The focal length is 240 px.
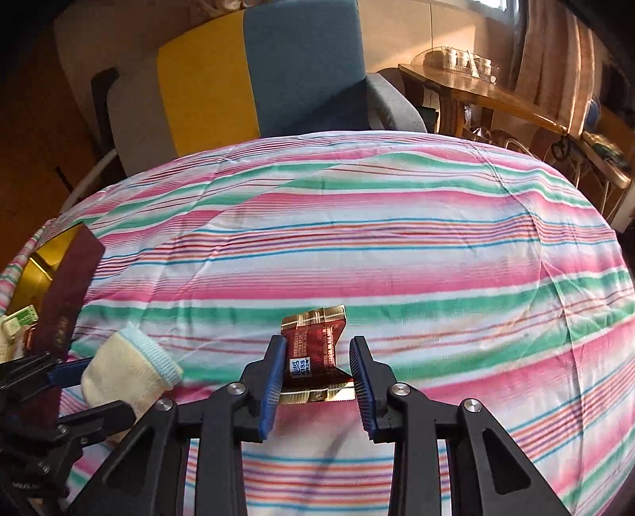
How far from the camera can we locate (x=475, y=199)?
198 millimetres

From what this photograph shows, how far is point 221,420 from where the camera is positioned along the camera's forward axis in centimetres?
6.5

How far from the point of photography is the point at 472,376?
11.7 centimetres

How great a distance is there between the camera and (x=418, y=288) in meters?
0.16

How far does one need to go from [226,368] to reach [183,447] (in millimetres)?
81

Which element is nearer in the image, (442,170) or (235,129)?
(442,170)

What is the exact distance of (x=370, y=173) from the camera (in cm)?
22.9

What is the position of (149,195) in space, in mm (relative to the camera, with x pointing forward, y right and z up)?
(277, -241, 119)

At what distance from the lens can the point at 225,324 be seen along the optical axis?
16.0 centimetres

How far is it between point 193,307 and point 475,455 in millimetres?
191

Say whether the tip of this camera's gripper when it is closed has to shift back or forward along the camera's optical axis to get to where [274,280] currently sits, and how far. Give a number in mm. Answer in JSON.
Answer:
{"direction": "forward", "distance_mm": 46}

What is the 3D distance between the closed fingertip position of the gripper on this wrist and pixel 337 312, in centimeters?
2.2

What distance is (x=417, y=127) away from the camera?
13.73 inches

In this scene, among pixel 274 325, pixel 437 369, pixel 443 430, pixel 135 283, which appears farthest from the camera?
pixel 135 283

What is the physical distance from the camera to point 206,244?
8.04 inches

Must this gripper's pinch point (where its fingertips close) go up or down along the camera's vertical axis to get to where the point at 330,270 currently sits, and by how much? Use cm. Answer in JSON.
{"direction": "up", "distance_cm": 4.2}

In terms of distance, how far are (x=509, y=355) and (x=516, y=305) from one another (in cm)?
4.0

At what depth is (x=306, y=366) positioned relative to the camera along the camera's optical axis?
11.4 cm

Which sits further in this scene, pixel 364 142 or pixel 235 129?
pixel 235 129

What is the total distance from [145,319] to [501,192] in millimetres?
374

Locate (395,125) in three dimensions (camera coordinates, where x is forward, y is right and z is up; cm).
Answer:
(35.8, 14.0, 27.2)

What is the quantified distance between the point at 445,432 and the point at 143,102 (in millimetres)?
1203

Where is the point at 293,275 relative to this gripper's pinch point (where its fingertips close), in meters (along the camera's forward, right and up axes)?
(0.046, -0.018, 0.039)

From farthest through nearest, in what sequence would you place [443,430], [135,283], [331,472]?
[135,283] > [331,472] > [443,430]

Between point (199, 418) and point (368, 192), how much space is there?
0.21m

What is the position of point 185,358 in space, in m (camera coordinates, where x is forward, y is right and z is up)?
(0.146, -0.091, -0.056)

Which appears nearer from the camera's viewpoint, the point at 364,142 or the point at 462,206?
the point at 462,206
